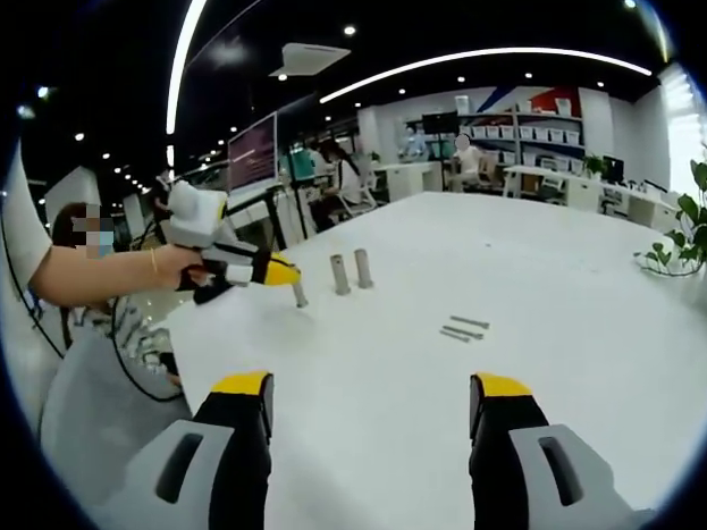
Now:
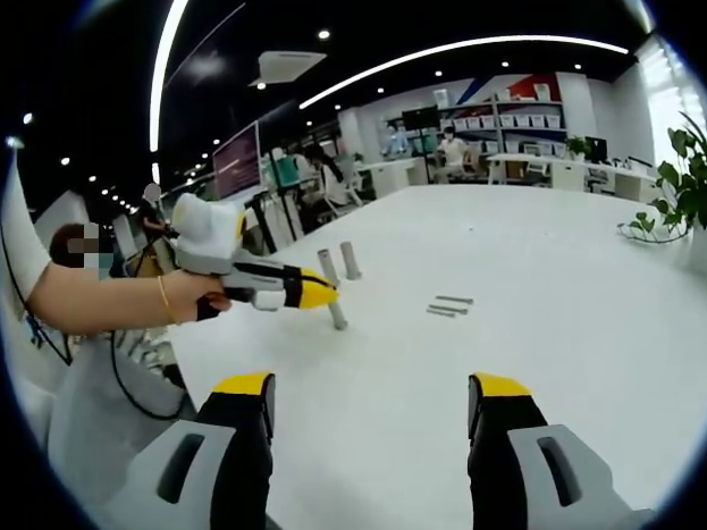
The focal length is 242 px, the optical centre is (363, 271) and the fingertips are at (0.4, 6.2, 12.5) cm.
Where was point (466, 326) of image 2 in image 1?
[481, 350]
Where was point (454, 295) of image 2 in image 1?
[469, 317]
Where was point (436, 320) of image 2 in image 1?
[449, 343]
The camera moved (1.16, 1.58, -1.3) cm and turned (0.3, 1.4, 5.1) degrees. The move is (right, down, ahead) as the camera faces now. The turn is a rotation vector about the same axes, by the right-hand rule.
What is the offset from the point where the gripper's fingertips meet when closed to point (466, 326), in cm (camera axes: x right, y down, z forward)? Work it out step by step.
Match in image 1: (481, 350)
Lens distortion: too large to triangulate
Estimated depth ≈ 25.6 cm
Right of the camera ≈ 11.9 cm
Down from the camera ≈ 6.3 cm
Offset = (right, down, depth) − fingertips = (11.9, 6.3, 25.6) − (0.4, 6.2, 12.5) = (11.5, 0.1, 13.1) cm
If I closed now, would that point be between the fingertips? no
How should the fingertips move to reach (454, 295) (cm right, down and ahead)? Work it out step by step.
Match in image 1: (469, 317)
Lens distortion: small
Without the rotation = (469, 317) rotated by (-0.3, -1.4, -5.1) degrees = (466, 309)
Shift in y = 309 − 295 = 14 px
Pixels from centre = 309 − 271 = 38 px
Depth = (focal length × move down − pixels from centre × move ahead) / shift = (242 × 1.58 − 38 × (-1.3)) / 14 = (382.36 − (-49.4)) / 14 = 431.76 / 14 = 30.8 cm
Right of the camera ≈ 12.2 cm
Down from the camera ≈ 3.2 cm
Offset = (right, down, depth) − fingertips = (12.2, 3.2, 30.8) − (0.4, 6.2, 12.5) = (11.8, -3.0, 18.3) cm
If I closed now, would that point be between the fingertips? no
